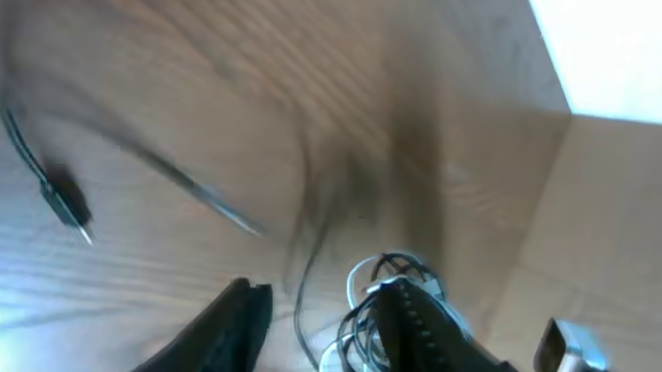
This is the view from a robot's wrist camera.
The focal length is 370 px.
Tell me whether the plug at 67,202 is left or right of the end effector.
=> left
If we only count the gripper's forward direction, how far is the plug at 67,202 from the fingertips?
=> ~121 millimeters
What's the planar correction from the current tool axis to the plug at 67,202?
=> left 156 millimeters and down 44 millimeters
